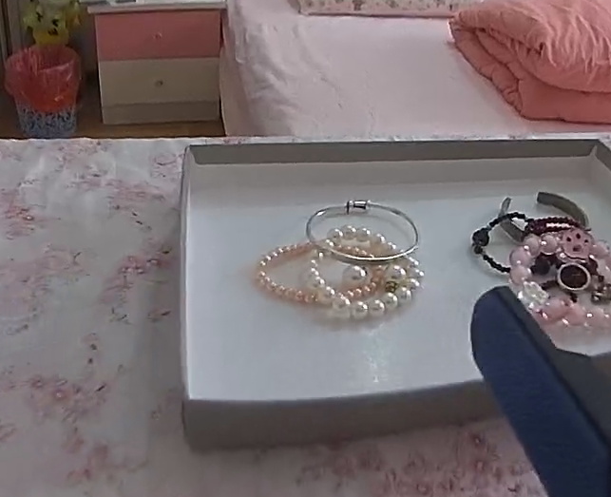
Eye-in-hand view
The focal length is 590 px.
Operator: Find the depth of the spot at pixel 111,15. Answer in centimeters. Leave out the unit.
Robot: 173.1
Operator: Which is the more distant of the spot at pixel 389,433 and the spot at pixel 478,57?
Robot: spot at pixel 478,57
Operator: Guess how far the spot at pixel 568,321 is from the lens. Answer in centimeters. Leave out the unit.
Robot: 30.2
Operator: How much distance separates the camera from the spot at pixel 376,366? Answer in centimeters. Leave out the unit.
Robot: 27.9
